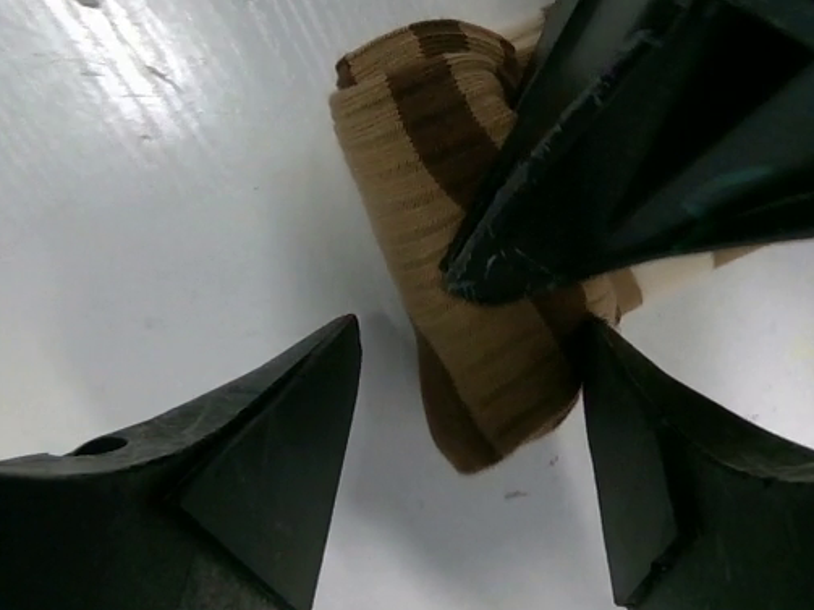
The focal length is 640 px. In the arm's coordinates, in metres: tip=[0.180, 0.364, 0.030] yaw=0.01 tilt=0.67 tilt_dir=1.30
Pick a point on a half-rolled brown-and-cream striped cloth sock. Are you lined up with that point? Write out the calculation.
Half-rolled brown-and-cream striped cloth sock: at (421, 101)
Spot straight below the gripper: (468, 335)
Offset right in the image: about -0.010 m
Offset up in the image: about 0.053 m
Image right, in the arm's axes = (cos(yaw), sin(yaw)) = (cos(0.01), sin(0.01)) = (1.000, 0.010)
Image up, in the arm's axes = (-sin(yaw), cos(yaw)) = (-0.010, 1.000)
Move = offset right * image right + offset up * image up = -0.010 * (1.000, 0.010) + 0.053 * (-0.010, 1.000) = (-0.011, 0.053) m
Target = tip + move = (0.180, 0.364) + (-0.011, 0.053) = (0.169, 0.417) m
Distance to move = sqrt((-0.011)^2 + 0.053^2) = 0.054 m
Lined up (within 0.02 m)? 0.054 >= 0.02, so no
